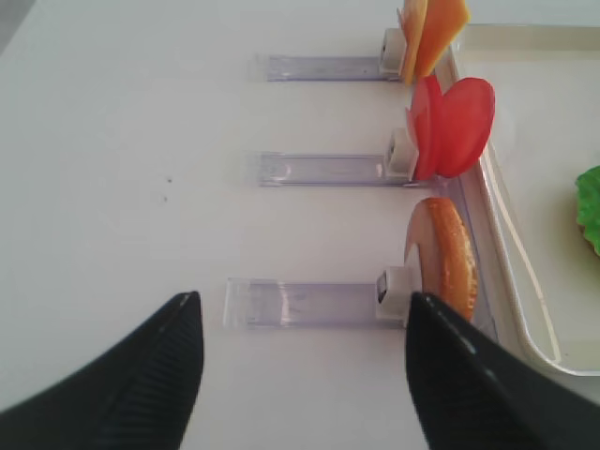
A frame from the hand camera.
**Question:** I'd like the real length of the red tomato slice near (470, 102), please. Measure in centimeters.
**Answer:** Estimated 7.3 centimeters.

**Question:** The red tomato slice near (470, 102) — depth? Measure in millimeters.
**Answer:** About 347 millimeters from the camera.

